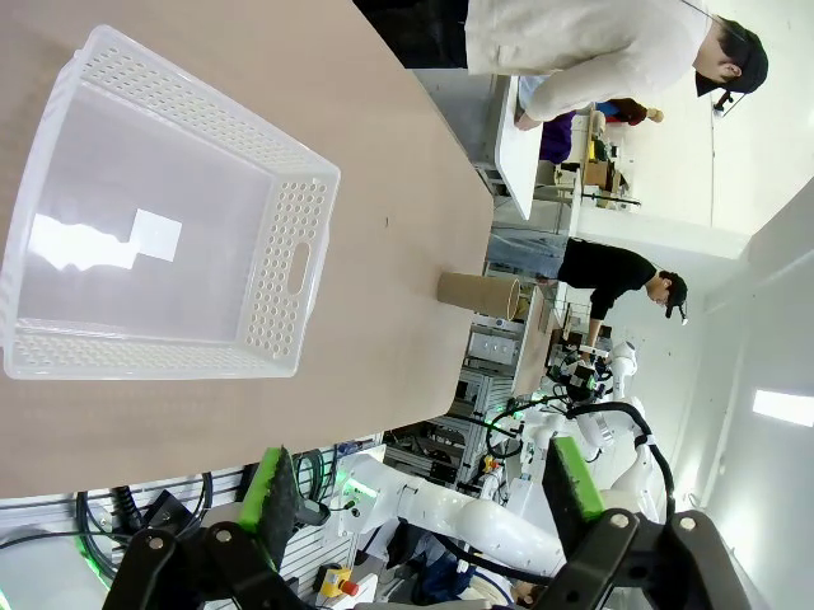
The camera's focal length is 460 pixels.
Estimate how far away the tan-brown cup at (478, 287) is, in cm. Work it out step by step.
Real size ≈ 7.0 cm
Edge pixels: (474, 310), (481, 276)
Apparent size = √((481 - 474)² + (310 - 276)²) = 35 px
Distance from the camera = focal length × real size / apparent size = 460 × 7.0 / 35 = 92.0 cm
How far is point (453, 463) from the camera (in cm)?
248.3
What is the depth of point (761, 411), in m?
2.43
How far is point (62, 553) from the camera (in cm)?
36.4
